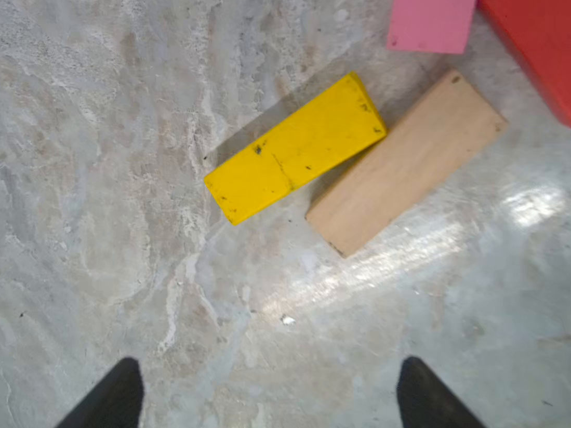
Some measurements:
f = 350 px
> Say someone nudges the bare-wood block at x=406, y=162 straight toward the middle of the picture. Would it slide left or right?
Left.
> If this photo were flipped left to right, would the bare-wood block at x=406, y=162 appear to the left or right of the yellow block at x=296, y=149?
Left.
